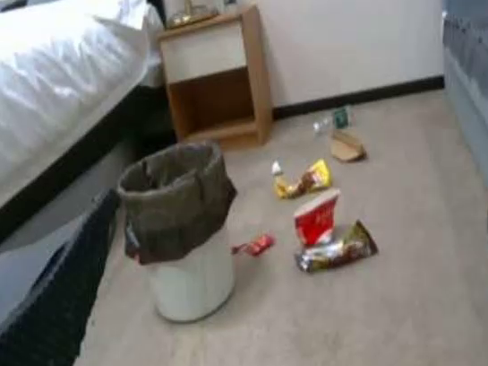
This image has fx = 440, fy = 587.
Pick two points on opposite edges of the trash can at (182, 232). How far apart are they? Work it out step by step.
Real size ≈ 23.2 cm
Edge pixels: (126, 239), (225, 227)
Apparent size = √((225 − 126)² + (239 − 227)²) = 100 px
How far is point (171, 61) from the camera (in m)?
1.885
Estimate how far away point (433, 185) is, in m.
1.299
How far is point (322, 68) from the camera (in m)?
2.104
